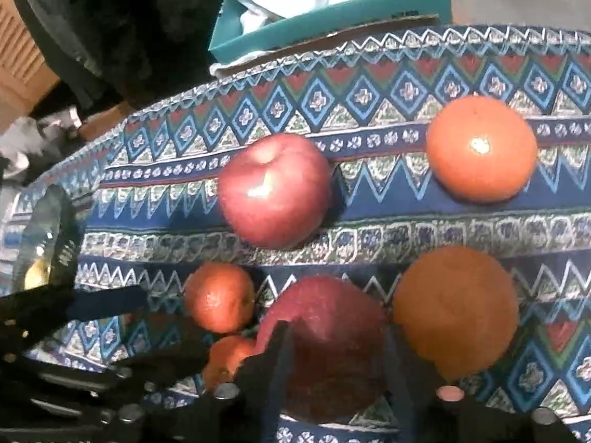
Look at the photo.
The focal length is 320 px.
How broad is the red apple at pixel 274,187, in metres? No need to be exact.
Close to 0.07 m.
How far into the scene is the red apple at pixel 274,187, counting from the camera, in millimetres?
Estimated at 168 mm.
